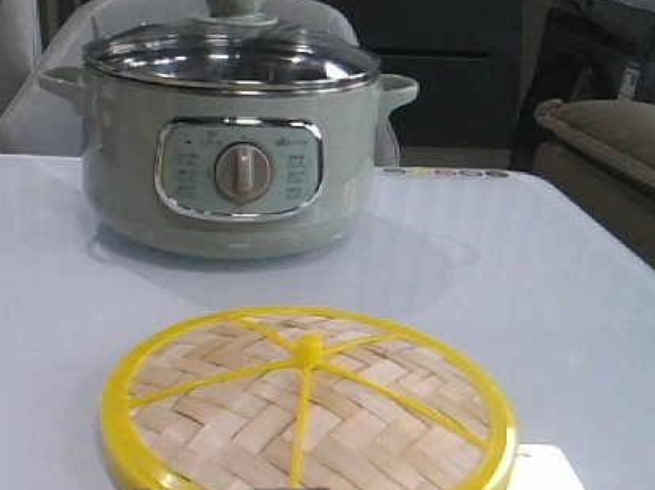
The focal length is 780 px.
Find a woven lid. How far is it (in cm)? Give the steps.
Position in the image: (234, 404)
Opposite edges: (112, 375), (509, 472)
Size in the image = sqrt((509 - 112)**2 + (472 - 375)**2) = 409 px
True size ~ 21.2 cm
Depth = focal length * true size / size in the image = 780 * 21.2 / 409 = 40.4 cm
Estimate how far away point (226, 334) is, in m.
0.457
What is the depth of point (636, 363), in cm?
51.1
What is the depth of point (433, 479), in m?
0.359
